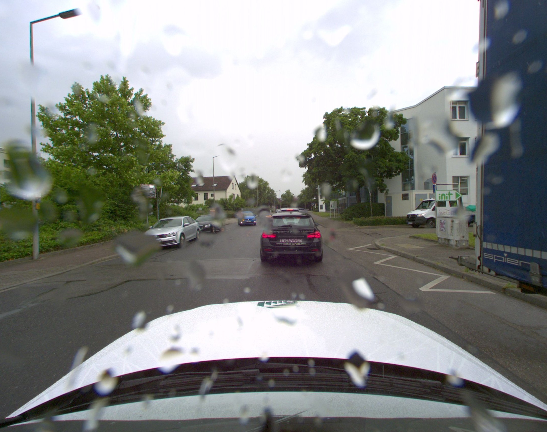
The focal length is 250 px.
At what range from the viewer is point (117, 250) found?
10.7 m

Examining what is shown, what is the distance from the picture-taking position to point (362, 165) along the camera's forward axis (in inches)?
970

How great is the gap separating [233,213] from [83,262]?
3768 cm

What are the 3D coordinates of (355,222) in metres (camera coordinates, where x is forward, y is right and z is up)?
(21.74, 7.21, -0.50)

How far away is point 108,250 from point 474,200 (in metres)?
12.2

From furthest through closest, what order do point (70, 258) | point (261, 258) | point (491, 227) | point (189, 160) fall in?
point (189, 160) > point (70, 258) > point (261, 258) > point (491, 227)

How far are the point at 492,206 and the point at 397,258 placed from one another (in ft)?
20.1

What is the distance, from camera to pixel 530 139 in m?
1.79

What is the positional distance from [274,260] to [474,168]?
15.5ft

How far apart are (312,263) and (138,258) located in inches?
252

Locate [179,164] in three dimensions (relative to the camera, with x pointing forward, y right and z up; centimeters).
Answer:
(2678, -1031, 557)

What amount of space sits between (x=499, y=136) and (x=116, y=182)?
2037 centimetres

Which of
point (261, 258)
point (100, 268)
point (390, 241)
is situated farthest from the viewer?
point (390, 241)

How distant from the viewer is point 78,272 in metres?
7.20

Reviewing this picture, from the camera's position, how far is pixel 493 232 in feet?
6.83

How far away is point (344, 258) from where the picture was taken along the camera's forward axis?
7.68 meters

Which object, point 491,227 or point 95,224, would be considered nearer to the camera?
point 491,227

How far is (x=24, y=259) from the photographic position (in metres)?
8.35

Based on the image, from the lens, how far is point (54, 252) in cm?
952

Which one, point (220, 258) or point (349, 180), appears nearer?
point (220, 258)

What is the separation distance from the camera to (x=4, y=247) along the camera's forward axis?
28.2 ft

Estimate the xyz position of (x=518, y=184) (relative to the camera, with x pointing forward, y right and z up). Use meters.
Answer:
(1.87, 1.87, 0.24)

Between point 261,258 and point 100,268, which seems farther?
point 100,268
